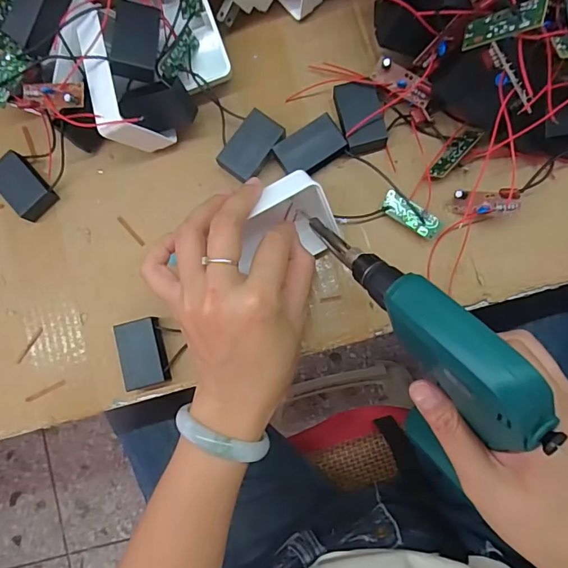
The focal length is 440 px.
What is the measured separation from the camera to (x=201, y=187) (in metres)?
0.338

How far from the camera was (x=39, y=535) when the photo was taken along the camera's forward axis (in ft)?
3.558

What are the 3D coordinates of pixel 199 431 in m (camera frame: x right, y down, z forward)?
(-0.052, 0.091, 0.273)

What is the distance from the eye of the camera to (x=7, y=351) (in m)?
0.339

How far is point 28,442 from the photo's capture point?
1.104 meters

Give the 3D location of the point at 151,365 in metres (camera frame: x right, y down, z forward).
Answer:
(-0.094, 0.058, 0.313)

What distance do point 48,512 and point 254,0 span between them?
3.981 feet

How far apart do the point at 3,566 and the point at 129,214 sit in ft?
3.893

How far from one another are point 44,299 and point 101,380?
0.078m

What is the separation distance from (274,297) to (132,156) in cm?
18.9

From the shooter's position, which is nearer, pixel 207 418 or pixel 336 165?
pixel 207 418

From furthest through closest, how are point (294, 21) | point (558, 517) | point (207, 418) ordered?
point (294, 21), point (207, 418), point (558, 517)

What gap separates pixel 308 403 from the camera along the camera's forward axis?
1044 millimetres

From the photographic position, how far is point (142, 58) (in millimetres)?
299

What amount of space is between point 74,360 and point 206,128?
7.98 inches

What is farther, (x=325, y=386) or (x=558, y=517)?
(x=325, y=386)

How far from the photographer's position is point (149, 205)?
342mm

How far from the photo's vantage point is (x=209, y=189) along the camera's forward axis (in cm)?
33.7

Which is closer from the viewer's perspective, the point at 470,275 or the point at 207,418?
the point at 207,418

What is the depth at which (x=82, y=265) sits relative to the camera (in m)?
0.341

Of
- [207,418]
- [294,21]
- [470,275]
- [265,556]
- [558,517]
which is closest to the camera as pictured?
[558,517]

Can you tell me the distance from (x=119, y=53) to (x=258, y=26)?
0.113 meters

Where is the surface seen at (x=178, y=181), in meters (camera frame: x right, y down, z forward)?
(-0.081, -0.079, 0.341)
